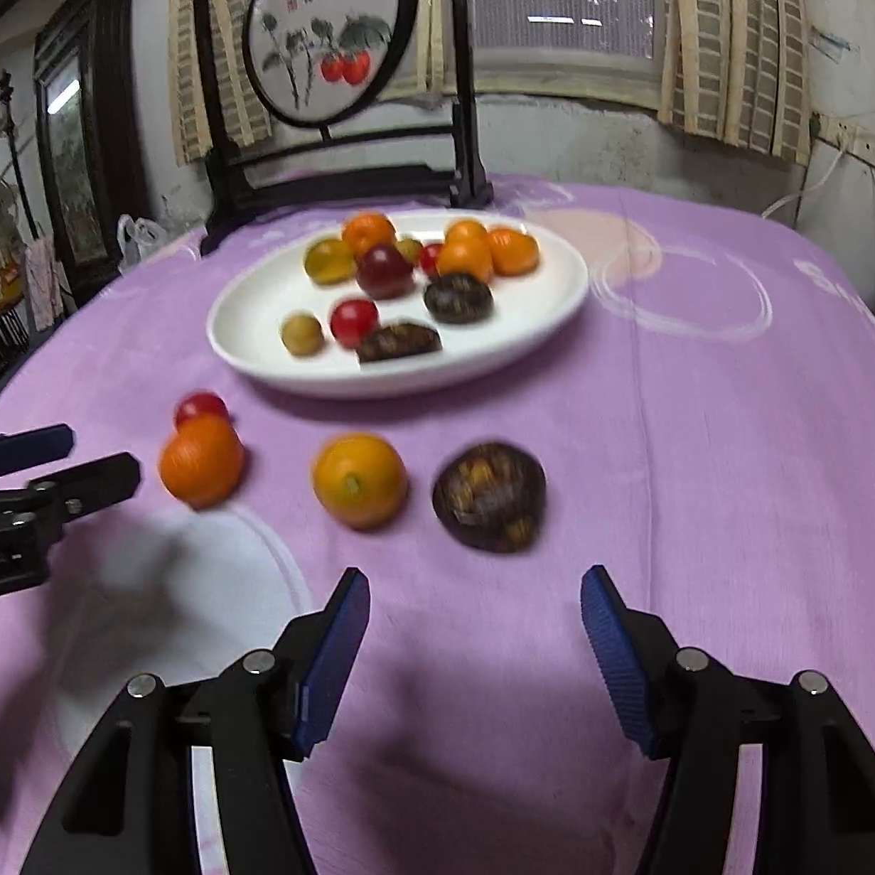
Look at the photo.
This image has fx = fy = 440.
What 3D move in camera directions (left/right, up/down, forward/back) takes the purple cloth @ <738, 444> to the position of the white plate @ <537, 303>?
left: 3.6 inches / up: 3.8 inches / forward: 3.2 inches
how far and which way, in camera directions (left/right, up/down, forward/back), is the purple cloth @ <738, 444> from the red tomato @ <355, 315>?
right: 7.9 inches / down: 2.9 inches / back: 1.6 inches
Is the dark fruit @ <454, 300> narrow enough to grasp if the fingers open to 3 inches?
yes
Which way along the image's horizontal axis does the dark fruit @ <454, 300> need to go to meet the purple cloth @ <738, 444>? Reply with left or right.
right
